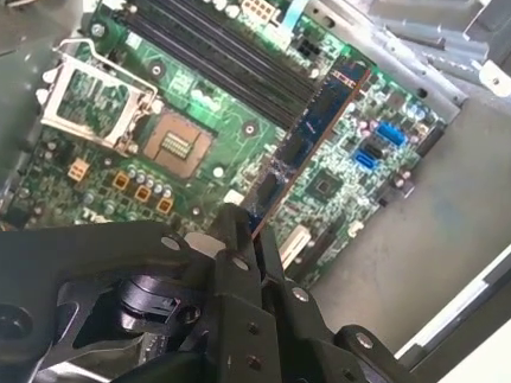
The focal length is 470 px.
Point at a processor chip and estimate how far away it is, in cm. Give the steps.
Pixel: (178, 144)
Edge pixels: (154, 130), (202, 159)
Size in pixels = √((202 - 154)² + (159 - 130)²) = 56 px
True size ≈ 3.9 cm
Depth = focal length · true size / size in pixels = 470 · 3.9 / 56 = 32.7 cm
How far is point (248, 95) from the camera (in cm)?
31.8
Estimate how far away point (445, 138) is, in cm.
33.4
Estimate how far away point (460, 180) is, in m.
0.30
